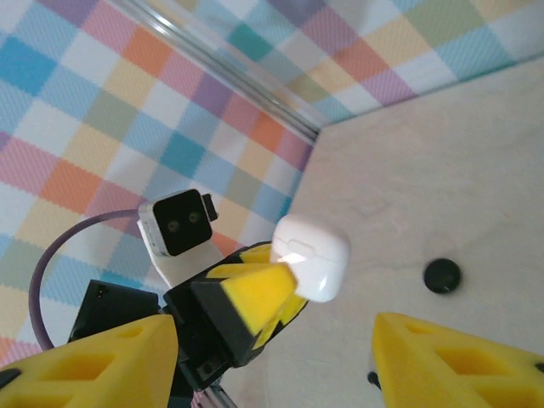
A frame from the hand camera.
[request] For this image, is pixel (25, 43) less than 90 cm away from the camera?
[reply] Yes
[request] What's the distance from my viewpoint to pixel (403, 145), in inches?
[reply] Roughly 25 in.
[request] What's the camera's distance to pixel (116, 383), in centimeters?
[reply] 6 cm, roughly.
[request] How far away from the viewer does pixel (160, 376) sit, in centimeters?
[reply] Estimated at 8 cm.
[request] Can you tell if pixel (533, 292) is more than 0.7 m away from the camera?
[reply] No
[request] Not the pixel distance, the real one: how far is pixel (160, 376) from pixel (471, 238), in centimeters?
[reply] Just about 47 cm.
